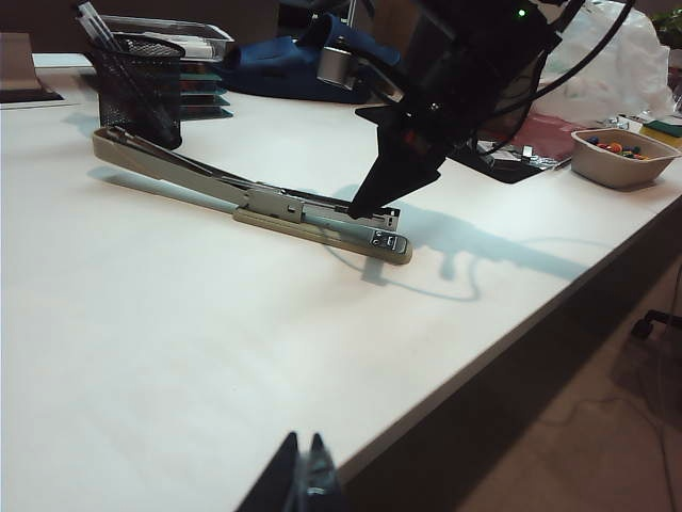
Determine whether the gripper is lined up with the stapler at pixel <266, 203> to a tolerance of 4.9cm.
No.
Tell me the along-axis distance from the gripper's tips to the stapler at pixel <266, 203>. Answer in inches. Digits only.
12.8
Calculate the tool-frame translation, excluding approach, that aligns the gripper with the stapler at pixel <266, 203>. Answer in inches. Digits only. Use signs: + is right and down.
-2.6, 3.3
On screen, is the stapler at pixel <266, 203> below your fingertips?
No.
